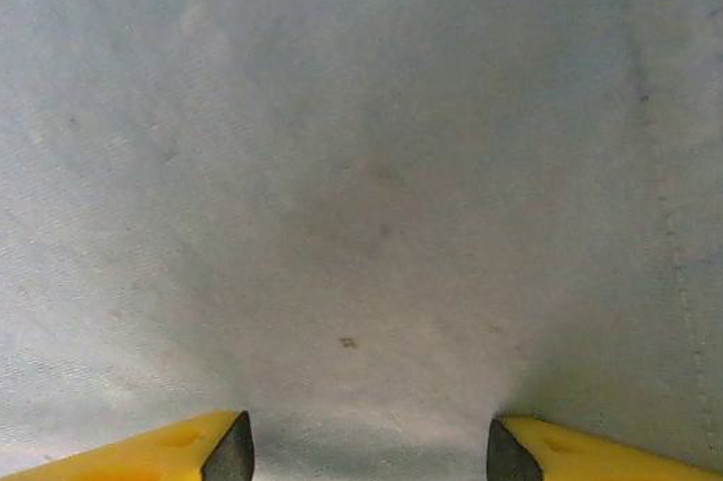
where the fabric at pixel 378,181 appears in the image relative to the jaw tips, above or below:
Above.
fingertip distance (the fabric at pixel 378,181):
0.050 m.
